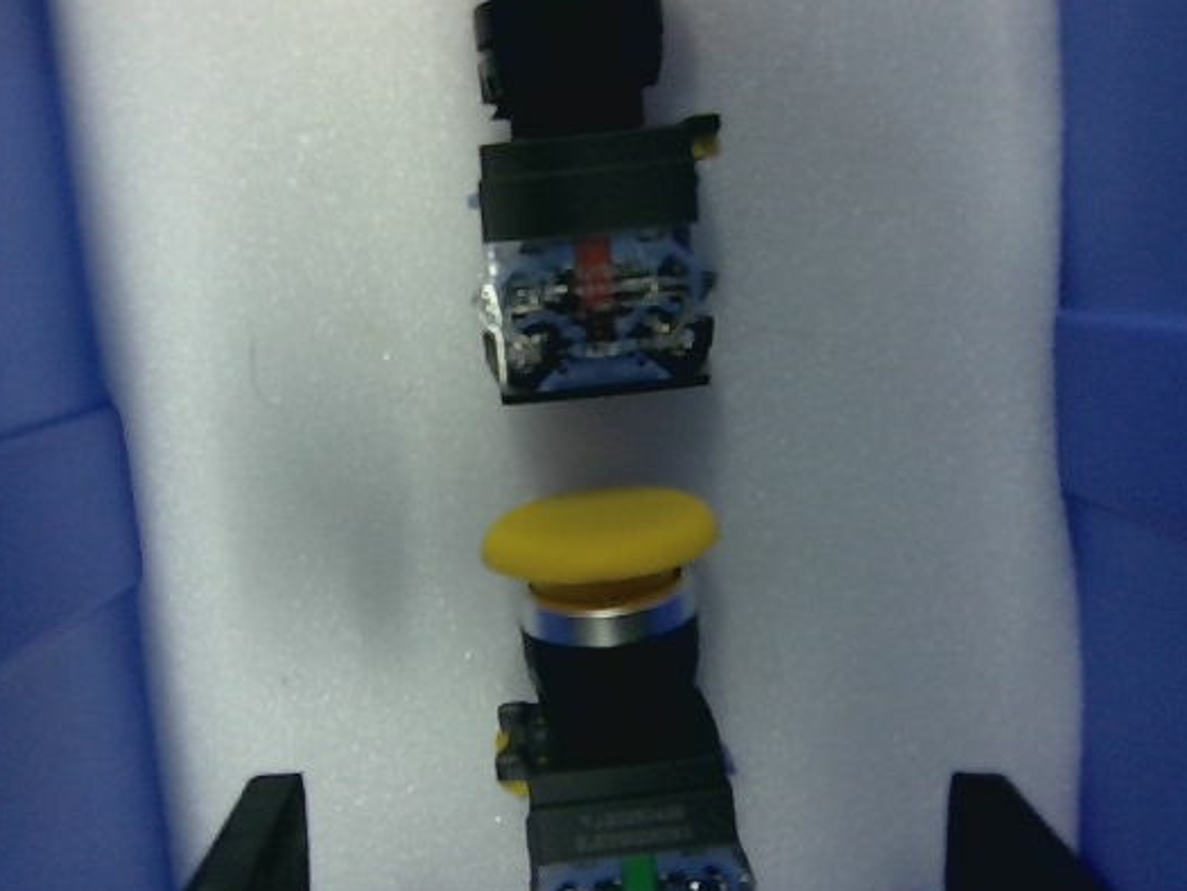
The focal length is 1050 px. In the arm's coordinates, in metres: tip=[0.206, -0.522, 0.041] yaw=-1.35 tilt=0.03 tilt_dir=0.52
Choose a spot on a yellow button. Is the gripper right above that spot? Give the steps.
Yellow button: pixel (602, 537)
Spot straight below the gripper: (634, 778)
Error right in the picture ≈ -0.004 m
Error up in the picture ≈ 0.038 m
Picture right, in the arm's axes = (cos(yaw), sin(yaw)) = (cos(-1.35), sin(-1.35)) = (0.219, -0.976)
Picture up, in the arm's axes = (-sin(yaw), cos(yaw)) = (0.976, 0.219)
Move = error right × picture right + error up × picture up = -0.004 × (0.219, -0.976) + 0.038 × (0.976, 0.219) = (0.036, 0.012) m
Target = tip + move = (0.206, -0.522) + (0.036, 0.012) = (0.242, -0.510) m
Length of the move = √(0.036² + 0.012²) = 0.038 m
Lined up (within 0.02 m)? 0.038 ≥ 0.02, so no
